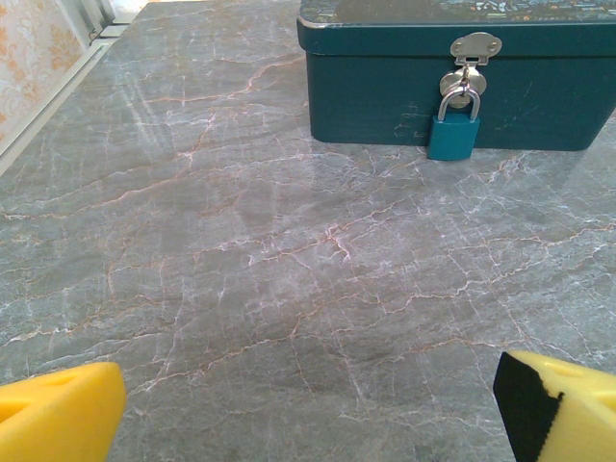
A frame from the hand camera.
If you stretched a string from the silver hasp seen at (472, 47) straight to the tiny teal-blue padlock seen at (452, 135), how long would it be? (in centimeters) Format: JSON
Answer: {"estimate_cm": 5}
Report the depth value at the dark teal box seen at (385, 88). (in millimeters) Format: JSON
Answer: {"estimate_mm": 205}
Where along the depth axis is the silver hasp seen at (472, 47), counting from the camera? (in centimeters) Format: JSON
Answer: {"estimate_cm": 18}
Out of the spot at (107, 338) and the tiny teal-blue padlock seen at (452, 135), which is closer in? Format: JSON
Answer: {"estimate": "spot at (107, 338)"}
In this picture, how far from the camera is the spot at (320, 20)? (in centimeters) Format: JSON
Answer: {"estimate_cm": 18}
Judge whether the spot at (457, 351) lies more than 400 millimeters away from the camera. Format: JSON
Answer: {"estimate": false}
